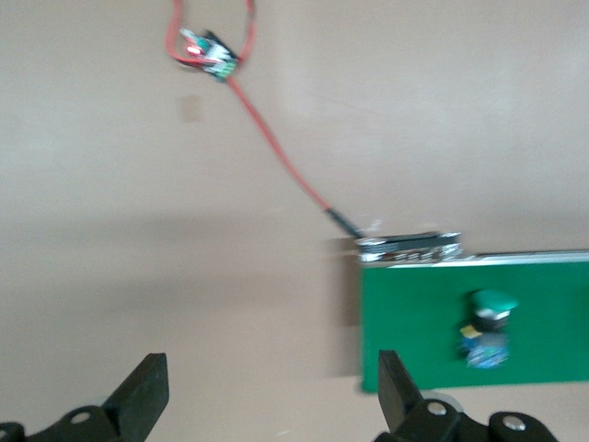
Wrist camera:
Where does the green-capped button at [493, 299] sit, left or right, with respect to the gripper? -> Right.
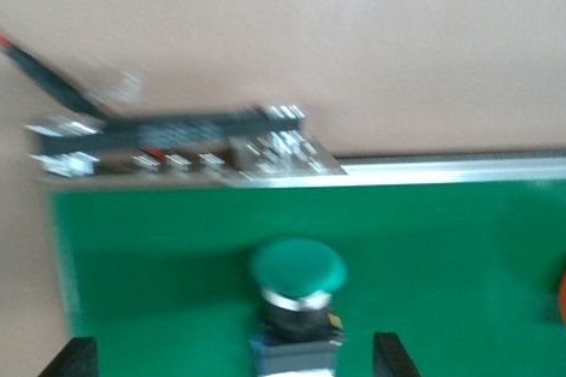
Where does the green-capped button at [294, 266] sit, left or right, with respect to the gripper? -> Right.
